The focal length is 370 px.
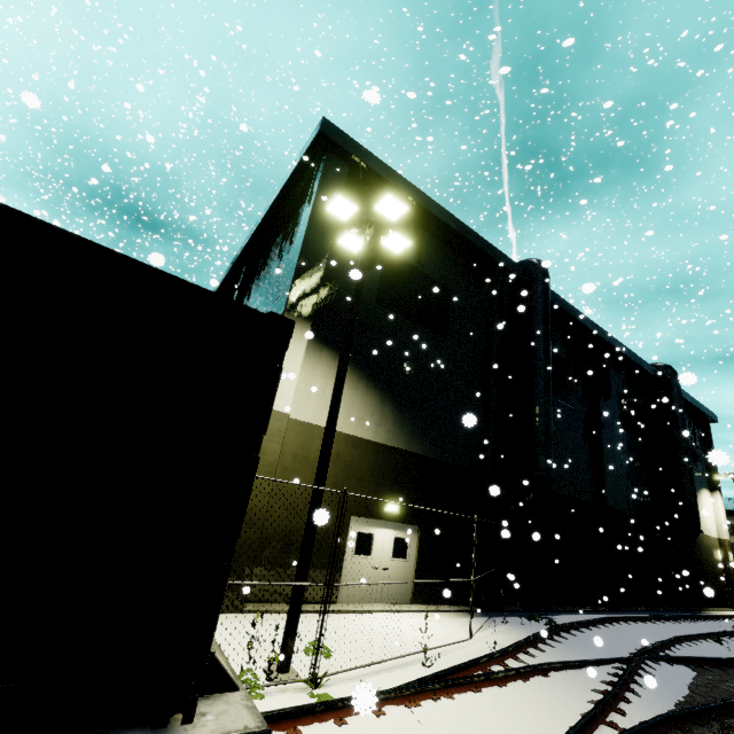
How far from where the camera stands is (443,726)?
5.27 meters

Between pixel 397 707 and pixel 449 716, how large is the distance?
0.81 meters

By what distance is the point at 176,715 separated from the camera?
2186mm

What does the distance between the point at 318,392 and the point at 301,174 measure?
30.5ft

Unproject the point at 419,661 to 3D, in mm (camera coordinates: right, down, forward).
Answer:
(1107, 6240, 7785)

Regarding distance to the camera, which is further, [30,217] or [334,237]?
[334,237]

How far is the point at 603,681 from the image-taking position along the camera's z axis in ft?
25.9

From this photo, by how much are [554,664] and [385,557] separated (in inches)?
216

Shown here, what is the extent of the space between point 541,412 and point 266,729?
52.9ft

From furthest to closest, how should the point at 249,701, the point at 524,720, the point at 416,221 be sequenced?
1. the point at 416,221
2. the point at 524,720
3. the point at 249,701

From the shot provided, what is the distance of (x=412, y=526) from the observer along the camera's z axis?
1320 cm

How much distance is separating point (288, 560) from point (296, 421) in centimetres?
392

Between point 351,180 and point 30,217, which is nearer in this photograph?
point 30,217

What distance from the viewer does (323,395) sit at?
12156mm

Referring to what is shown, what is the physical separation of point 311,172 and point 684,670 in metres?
20.1

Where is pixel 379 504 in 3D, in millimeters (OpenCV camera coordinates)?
(410, 4671, 12508)

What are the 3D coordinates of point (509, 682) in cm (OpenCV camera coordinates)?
(278, 614, 713)

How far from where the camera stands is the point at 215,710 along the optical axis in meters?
2.29

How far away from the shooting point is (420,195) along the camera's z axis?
51.2 ft

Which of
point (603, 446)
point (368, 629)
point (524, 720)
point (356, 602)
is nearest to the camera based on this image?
point (524, 720)

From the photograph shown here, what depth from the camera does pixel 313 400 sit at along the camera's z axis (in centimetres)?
1190

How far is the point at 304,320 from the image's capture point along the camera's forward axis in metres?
11.7
